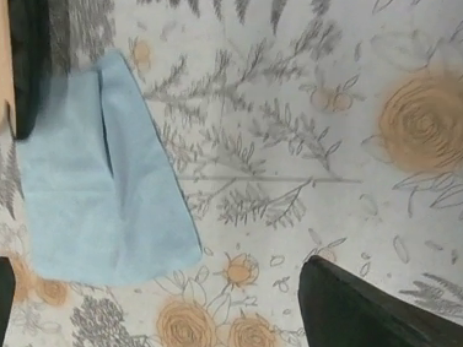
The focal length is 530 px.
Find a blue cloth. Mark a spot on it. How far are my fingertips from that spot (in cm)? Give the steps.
Where the fingertips would meet: at (153, 266), depth ~ 14.9 cm
Blue cloth: at (113, 232), depth ~ 33.0 cm
Forward = object depth - fingertip depth = 33.0 - 14.9 = 18.1 cm
Right of the fingertips ~ -2.6 cm
Down from the fingertips ~ 0.1 cm
Distance = sqrt(forward**2 + right**2 + down**2) = sqrt(18.1**2 + (-2.6)**2 + 0.1**2) = 18.3 cm
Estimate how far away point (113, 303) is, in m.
0.34
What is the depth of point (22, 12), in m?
0.29
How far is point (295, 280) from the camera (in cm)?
27.2
